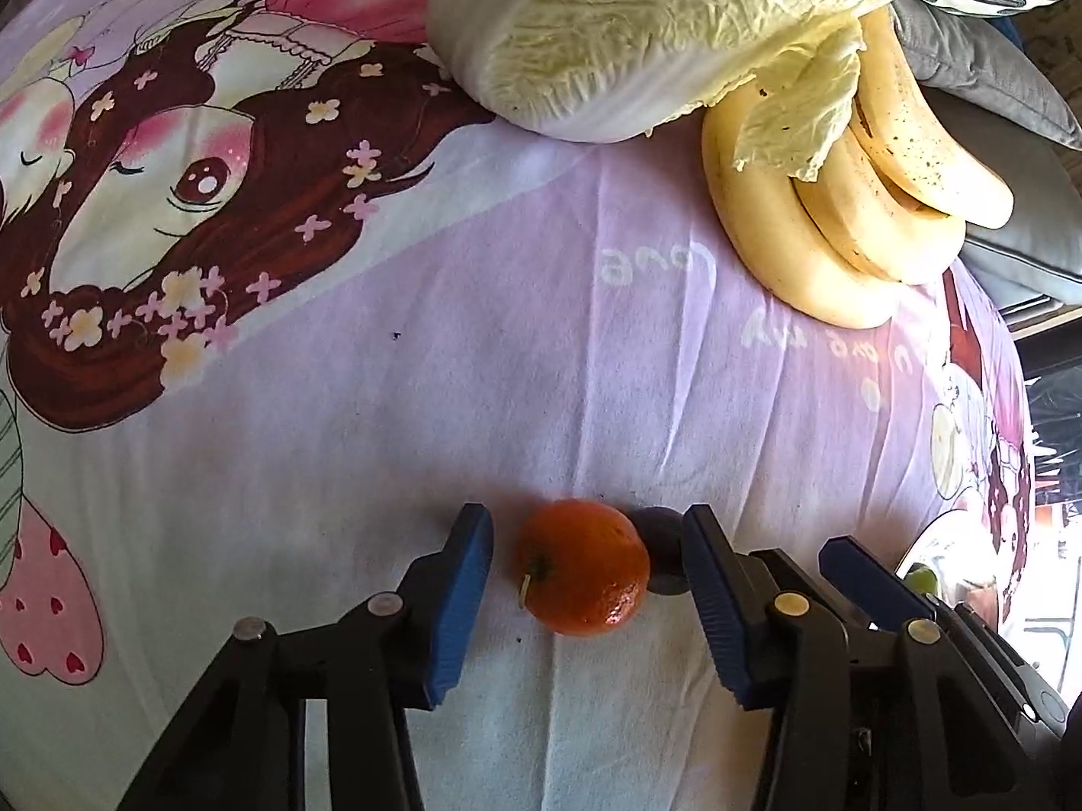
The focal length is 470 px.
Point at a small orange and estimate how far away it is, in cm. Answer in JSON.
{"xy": [585, 568], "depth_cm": 10.7}
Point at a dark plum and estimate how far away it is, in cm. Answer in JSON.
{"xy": [659, 544], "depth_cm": 12.7}
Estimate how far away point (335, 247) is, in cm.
12.1
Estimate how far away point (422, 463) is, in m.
0.12
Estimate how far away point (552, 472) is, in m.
0.14
